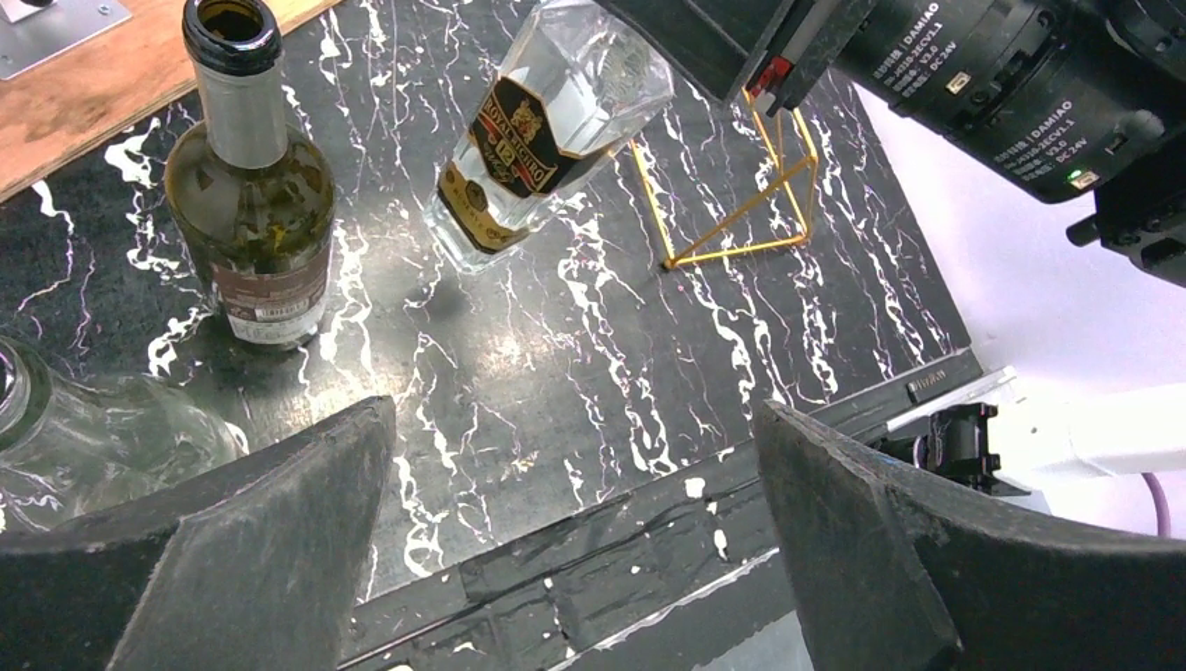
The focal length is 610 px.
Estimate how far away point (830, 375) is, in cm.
65.9
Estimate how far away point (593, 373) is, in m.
0.540
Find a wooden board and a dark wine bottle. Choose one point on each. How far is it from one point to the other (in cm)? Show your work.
Wooden board: pixel (105, 84), depth ~ 43.1 cm
Dark wine bottle: pixel (249, 181), depth ~ 25.8 cm
Offset in the image plane ~ 23.2 cm
Depth offset = 43.1 - 25.8 = 17.3 cm
Total distance = sqrt(offset in the image plane**2 + depth offset**2) = sqrt(23.2**2 + 17.3**2) = 28.9 cm
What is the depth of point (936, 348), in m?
0.745
